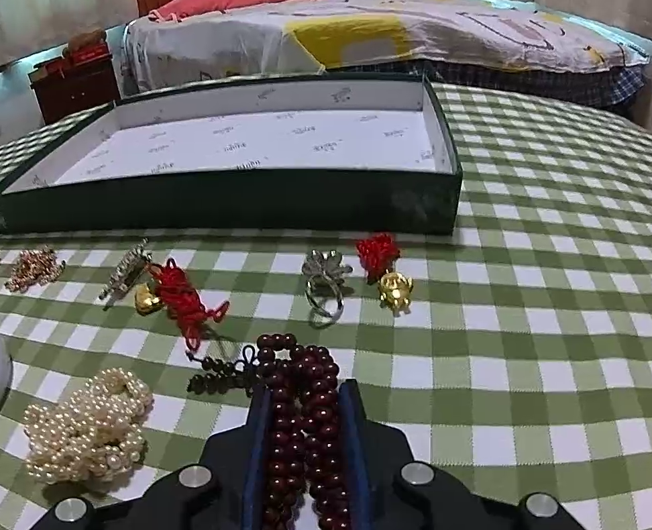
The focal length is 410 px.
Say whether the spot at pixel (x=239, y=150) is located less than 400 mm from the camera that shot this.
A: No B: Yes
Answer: B
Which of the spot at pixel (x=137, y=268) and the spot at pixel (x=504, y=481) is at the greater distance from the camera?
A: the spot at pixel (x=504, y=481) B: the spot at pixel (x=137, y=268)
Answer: B
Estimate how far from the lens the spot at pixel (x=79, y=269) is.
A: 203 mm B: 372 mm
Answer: A
